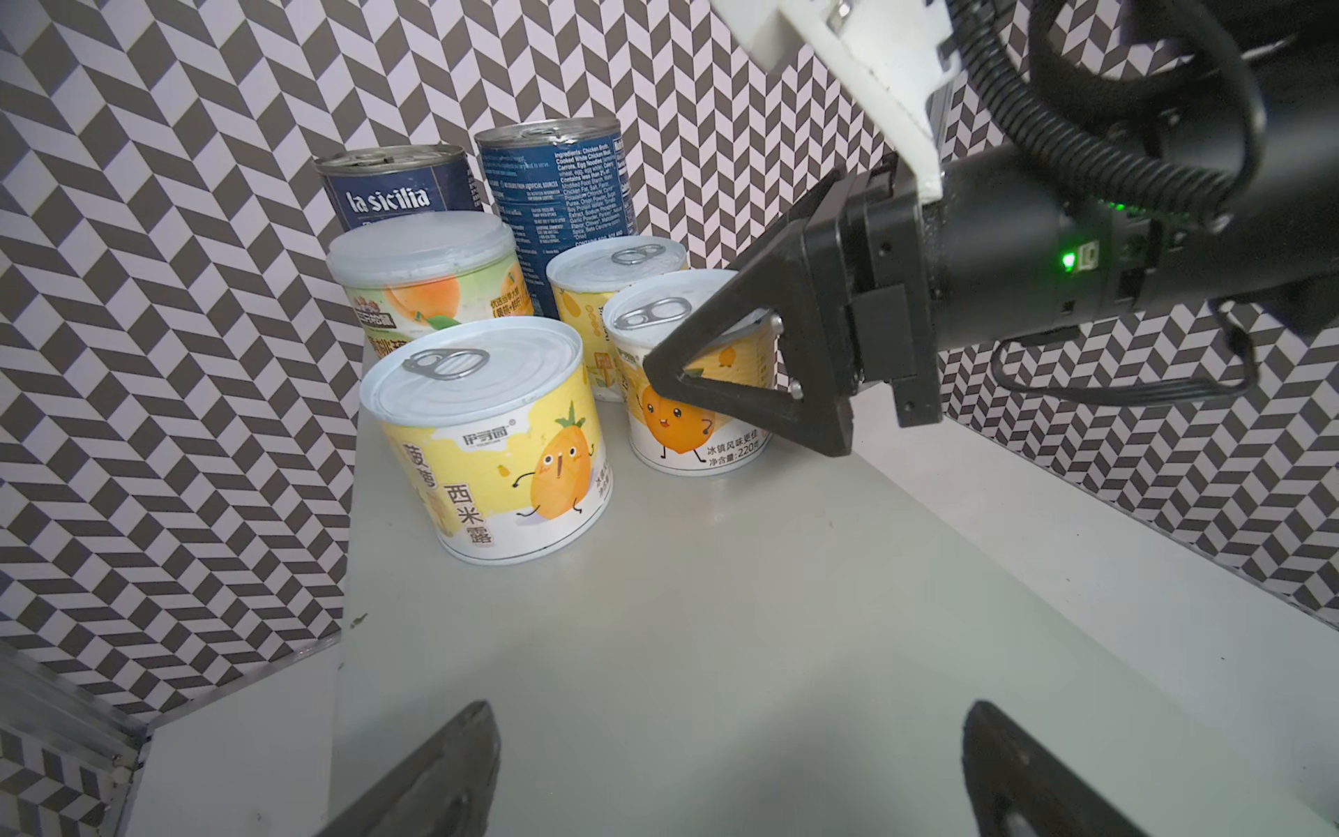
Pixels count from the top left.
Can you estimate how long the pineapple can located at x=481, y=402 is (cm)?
9.8 cm
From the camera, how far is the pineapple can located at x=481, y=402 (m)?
0.154 m
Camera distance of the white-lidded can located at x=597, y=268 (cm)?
24.6 cm
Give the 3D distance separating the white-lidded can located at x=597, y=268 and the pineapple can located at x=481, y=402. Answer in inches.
4.7 in
